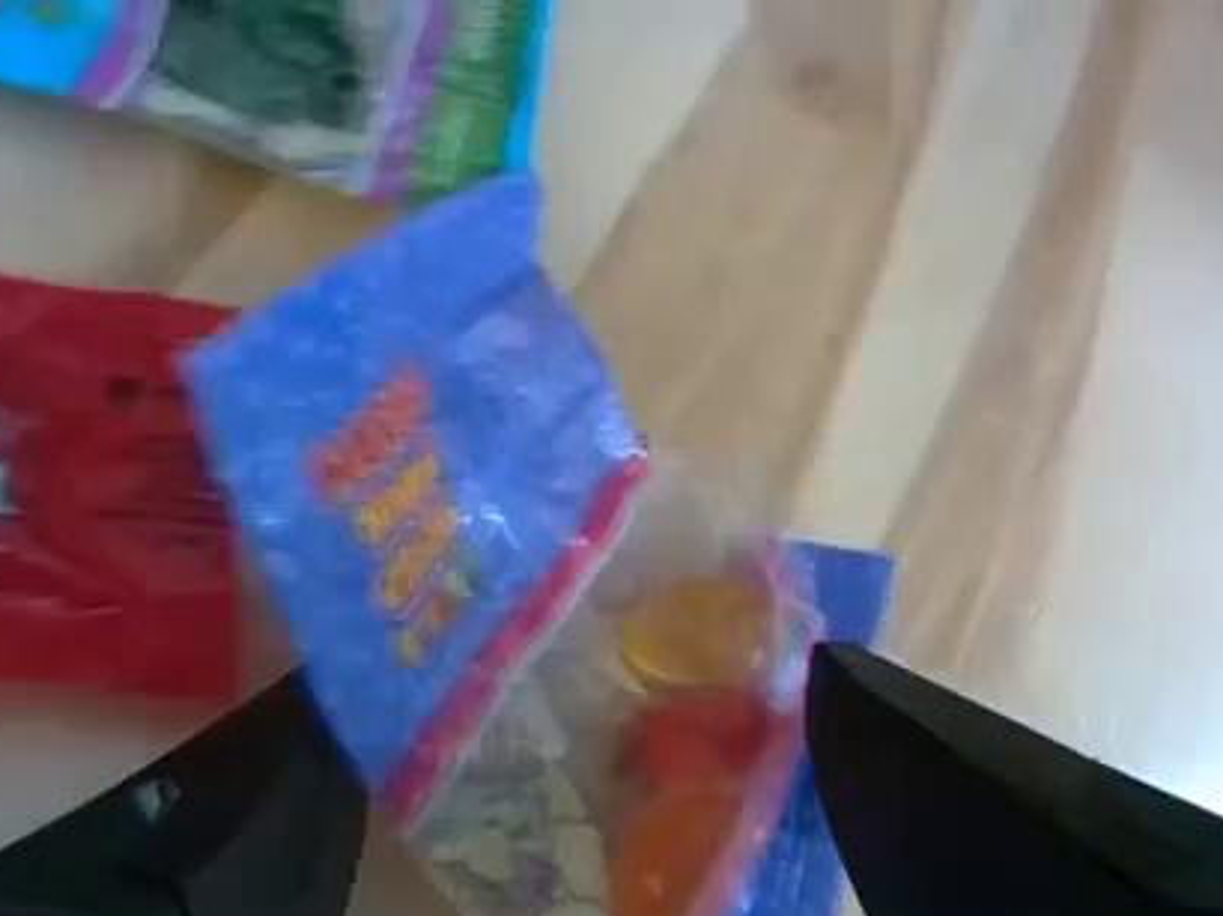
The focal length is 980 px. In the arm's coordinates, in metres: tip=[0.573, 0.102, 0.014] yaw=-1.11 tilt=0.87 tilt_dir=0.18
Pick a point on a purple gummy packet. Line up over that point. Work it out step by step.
Purple gummy packet: at (532, 645)
Spot straight below the gripper: (615, 694)
Offset right in the picture ≈ -0.013 m
Offset up in the picture ≈ 0.002 m
Picture right, in the arm's axes = (cos(yaw), sin(yaw)) = (cos(-1.11), sin(-1.11)) = (0.445, -0.896)
Picture up, in the arm's axes = (-sin(yaw), cos(yaw)) = (0.896, 0.445)
Move = offset right · picture right + offset up · picture up = -0.013 · (0.445, -0.896) + 0.002 · (0.896, 0.445) = (-0.004, 0.013) m
Target = tip + move = (0.573, 0.102) + (-0.004, 0.013) = (0.569, 0.115) m
Length of the move = √((-0.004)² + 0.013²) = 0.014 m
Lined up before moving (within 0.02 m)? 0.014 < 0.02, so yes
